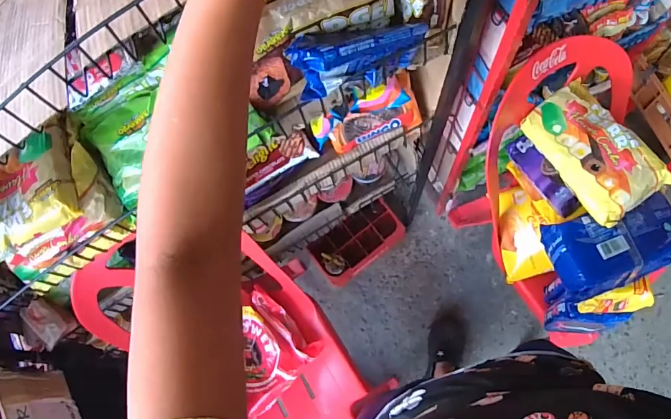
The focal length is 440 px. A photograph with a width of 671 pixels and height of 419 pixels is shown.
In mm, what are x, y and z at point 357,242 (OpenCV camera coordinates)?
(66, 101, 1343)

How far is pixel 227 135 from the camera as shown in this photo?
236 mm

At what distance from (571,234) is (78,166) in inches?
28.05

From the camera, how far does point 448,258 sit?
4.474 feet

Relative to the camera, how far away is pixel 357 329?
1.366 m

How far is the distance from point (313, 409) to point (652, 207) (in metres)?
0.794

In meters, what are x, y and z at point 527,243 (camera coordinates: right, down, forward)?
(0.387, 0.072, 0.833)

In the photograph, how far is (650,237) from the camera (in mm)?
572

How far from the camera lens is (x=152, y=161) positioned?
22.8cm

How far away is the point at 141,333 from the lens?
0.698 feet

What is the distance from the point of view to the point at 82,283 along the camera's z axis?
68.0 centimetres

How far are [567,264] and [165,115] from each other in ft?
1.970

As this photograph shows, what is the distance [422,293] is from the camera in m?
1.347

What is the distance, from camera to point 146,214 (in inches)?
9.07

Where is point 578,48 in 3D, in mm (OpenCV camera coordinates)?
(411, -279, 639)
